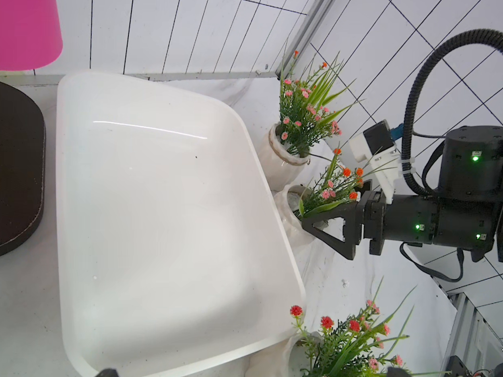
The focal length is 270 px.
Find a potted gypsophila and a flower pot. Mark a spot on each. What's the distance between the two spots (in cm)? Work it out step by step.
Potted gypsophila: pixel (307, 122), depth ~ 43.8 cm
Flower pot: pixel (280, 164), depth ~ 45.5 cm
Gap across the image ~ 7.2 cm
Depth gap = 45.5 - 43.8 = 1.7 cm
Straight-line distance = sqrt(gap across the image**2 + depth gap**2) = sqrt(7.2**2 + 1.7**2) = 7.4 cm
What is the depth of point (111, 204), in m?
0.341
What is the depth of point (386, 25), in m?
0.583
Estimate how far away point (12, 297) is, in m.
0.256
